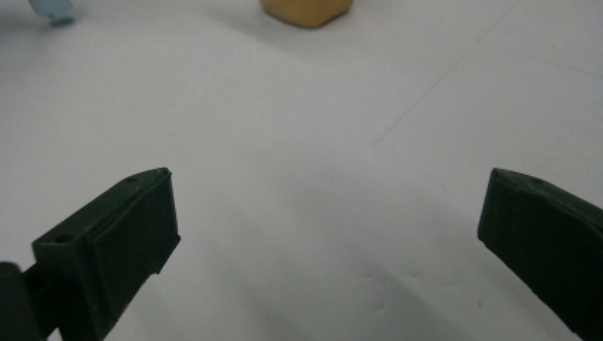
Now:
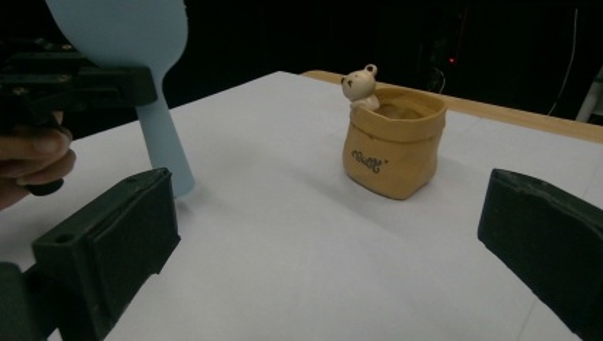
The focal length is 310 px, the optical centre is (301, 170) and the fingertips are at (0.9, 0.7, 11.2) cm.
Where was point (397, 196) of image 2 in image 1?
[309, 24]
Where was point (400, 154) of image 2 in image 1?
out of view
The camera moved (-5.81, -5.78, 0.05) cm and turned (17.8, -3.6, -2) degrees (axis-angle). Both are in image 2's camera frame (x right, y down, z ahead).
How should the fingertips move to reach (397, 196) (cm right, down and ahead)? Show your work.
In image 1: (309, 24)
Lens distortion: small
With the camera's turn undone = (309, 24) rotated by (-17.8, 3.6, 2) degrees = (330, 130)
Parallax in x = 330 - 397 = -67 px
Pixels from centre = 330 - 301 = 29 px
Depth = (focal length · move right - pixels from centre · move ahead) / parallax = (310 · (-5.81) - 29 · 0.05) / (-67) = (-1801.1 - 1.45) / (-67) = -1802.55 / (-67) = 26.9 cm
Right of the camera = (x - centre x) · depth / focal length = (397 - 301) · 26.9 / 310 = 8.3 cm
Down from the camera = (y - centre y) · depth / focal length = (196 - 170) · 26.9 / 310 = 2.3 cm
Offset = (right, down, depth) - fingertips = (8.3, 2.3, 26.9) - (0.9, 0.7, 11.2) = (7.4, 1.6, 15.7) cm
Between the fingers? no
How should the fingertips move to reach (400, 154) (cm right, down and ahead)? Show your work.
In image 1: out of view, so can't triangulate
Depth ≈ 24.5 cm
Right of the camera = (x - centre x) · depth / focal length = (400 - 301) · 24.5 / 310 = 7.8 cm
Down from the camera = (y - centre y) · depth / focal length = (154 - 170) · 24.5 / 310 = -1.3 cm
Offset = (right, down, depth) - fingertips = (7.8, -1.3, 24.5) - (0.9, 0.7, 11.2) = (6.9, -2.0, 13.3) cm
Between the fingers? no
